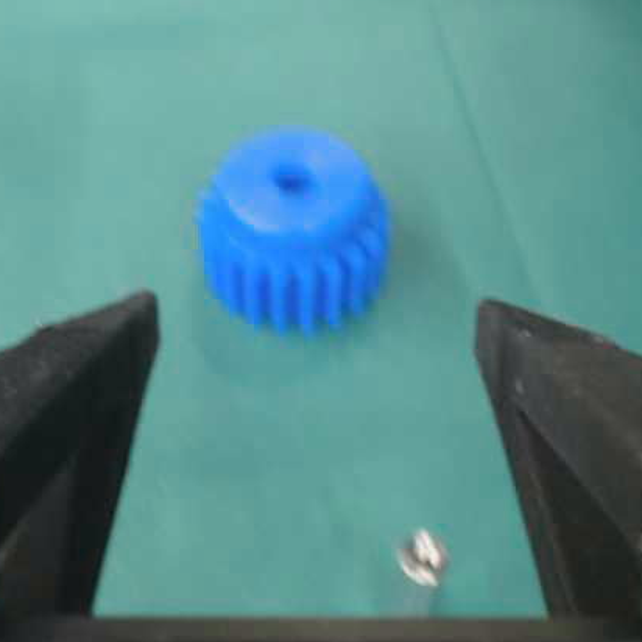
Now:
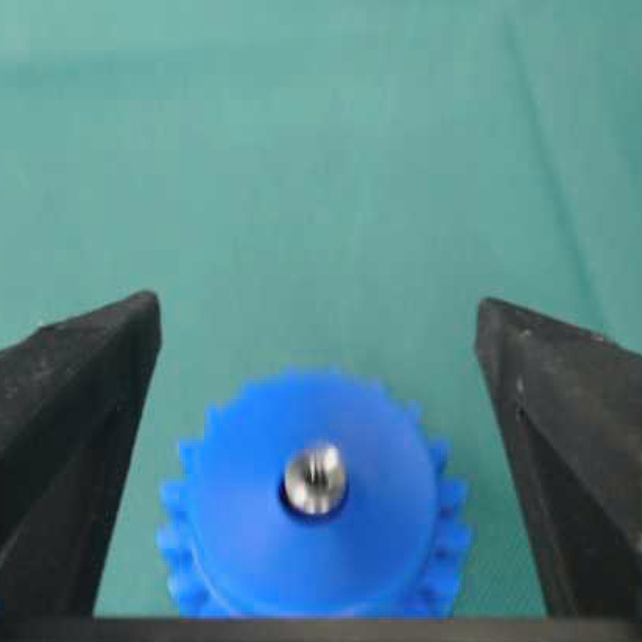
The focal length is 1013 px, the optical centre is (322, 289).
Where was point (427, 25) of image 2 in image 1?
out of view
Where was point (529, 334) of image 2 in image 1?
on the gripper
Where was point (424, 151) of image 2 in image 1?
[371, 60]
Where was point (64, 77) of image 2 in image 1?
[132, 14]
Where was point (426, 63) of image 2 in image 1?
[374, 12]
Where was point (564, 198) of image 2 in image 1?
[462, 87]
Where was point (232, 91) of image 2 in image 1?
[245, 24]
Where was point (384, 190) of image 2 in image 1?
[344, 80]
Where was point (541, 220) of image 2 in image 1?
[446, 98]
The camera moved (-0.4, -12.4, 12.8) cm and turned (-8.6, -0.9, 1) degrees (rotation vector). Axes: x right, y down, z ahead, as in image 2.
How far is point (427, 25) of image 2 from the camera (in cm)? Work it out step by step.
Same point in image 1: out of view, so can't triangulate
Estimated depth ≈ 31.1 cm
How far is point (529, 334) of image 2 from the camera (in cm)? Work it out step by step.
Same point in image 1: it moves with the camera, so can't triangulate
Estimated depth ≈ 13.5 cm
